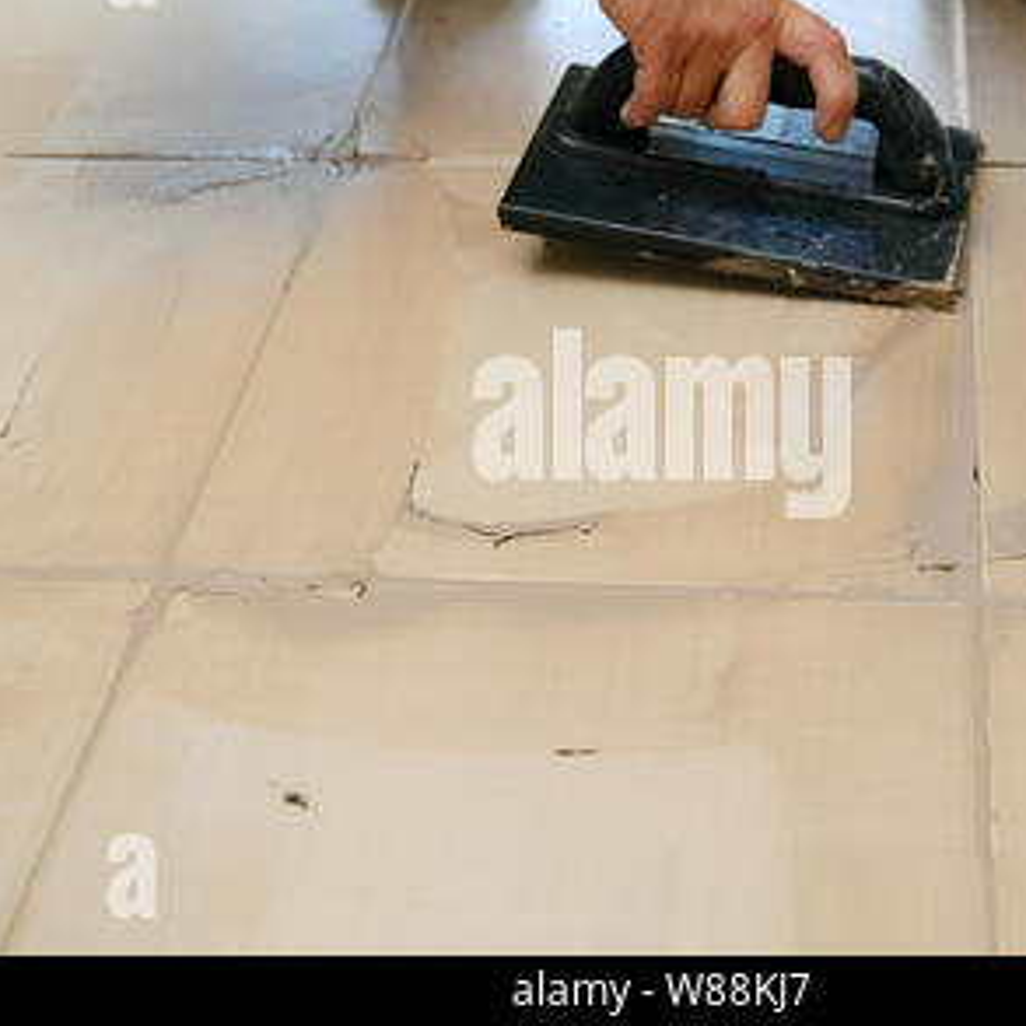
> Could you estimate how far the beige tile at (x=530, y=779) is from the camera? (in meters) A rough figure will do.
approx. 1.14 meters
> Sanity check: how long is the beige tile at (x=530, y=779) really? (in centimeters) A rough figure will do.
approx. 45 centimeters
